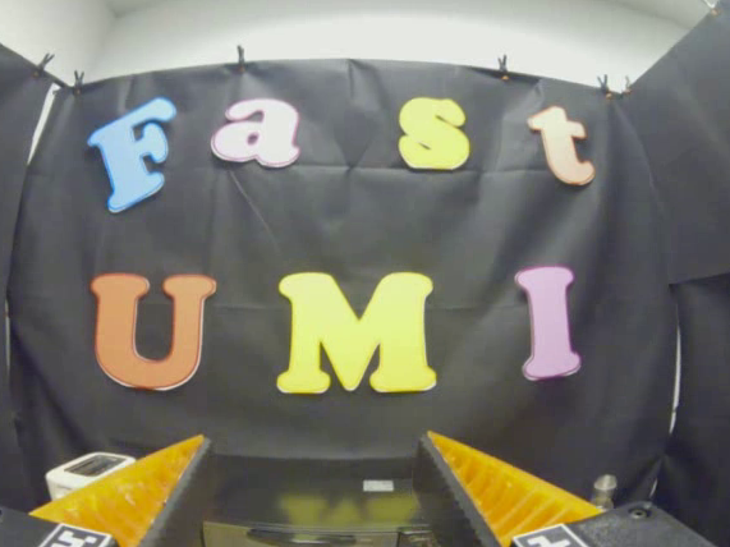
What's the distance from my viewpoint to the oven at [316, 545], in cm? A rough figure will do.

40 centimeters

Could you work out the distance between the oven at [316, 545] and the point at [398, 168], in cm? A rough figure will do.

90 centimeters

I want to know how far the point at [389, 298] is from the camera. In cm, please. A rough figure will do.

89 centimeters

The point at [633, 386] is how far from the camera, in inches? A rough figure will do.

33 inches

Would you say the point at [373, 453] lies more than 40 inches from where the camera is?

No

